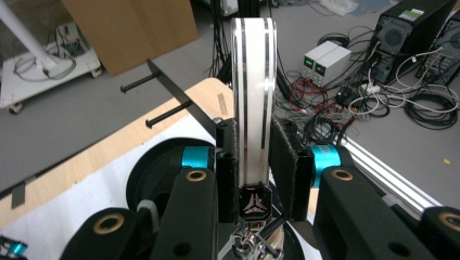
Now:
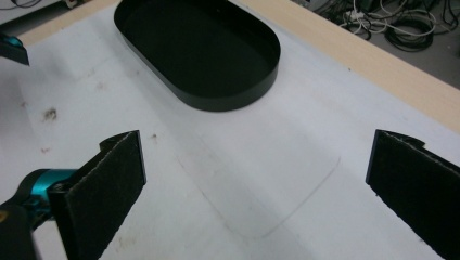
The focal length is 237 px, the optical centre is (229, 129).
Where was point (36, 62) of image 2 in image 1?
[44, 233]
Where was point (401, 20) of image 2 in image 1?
[420, 94]
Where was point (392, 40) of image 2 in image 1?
[412, 116]
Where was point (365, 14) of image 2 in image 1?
[381, 88]
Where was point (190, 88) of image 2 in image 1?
out of view
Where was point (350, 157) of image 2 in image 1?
out of view
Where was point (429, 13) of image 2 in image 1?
[449, 89]
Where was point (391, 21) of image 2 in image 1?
[409, 95]
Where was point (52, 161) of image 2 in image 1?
out of view
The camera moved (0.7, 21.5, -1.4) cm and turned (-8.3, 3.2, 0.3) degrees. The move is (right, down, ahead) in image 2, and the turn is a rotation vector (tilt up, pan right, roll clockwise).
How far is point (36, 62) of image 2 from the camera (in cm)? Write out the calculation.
Match in image 1: (44, 233)
Lens distortion: small
With the camera's turn undone = (44, 233) rotated by (8.3, -3.2, -0.3) degrees = (33, 199)
Shift in y = 199 - 62 = 137 px
Pixels from centre = 199 - 129 = 70 px
Depth = (focal length * move down - pixels from centre * move ahead) / shift = (237 * 21.5 - 70 * (-1.4)) / 137 = (5095.5 - (-98)) / 137 = 5193.5 / 137 = 37.9 cm
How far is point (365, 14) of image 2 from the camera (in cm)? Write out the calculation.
Match in image 1: (381, 88)
Lens distortion: small
With the camera's turn undone = (381, 88) rotated by (8.3, -3.2, -0.3) degrees = (368, 53)
Shift in y = 53 - 14 = 39 px
Pixels from centre = 53 - 129 = -76 px
Depth = (focal length * move down - pixels from centre * move ahead) / shift = (237 * 21.5 - (-76) * (-1.4)) / 39 = (5095.5 - 106.4) / 39 = 4989.1 / 39 = 127.9 cm
